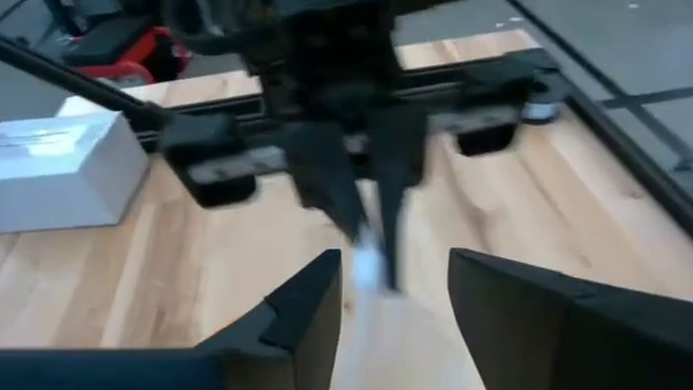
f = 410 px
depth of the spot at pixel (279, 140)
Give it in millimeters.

188

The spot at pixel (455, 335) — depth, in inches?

12.7

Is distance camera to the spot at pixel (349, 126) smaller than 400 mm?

yes

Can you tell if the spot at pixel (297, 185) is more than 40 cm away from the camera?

no

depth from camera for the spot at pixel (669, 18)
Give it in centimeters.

212.9

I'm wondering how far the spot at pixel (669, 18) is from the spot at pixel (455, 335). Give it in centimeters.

267.9

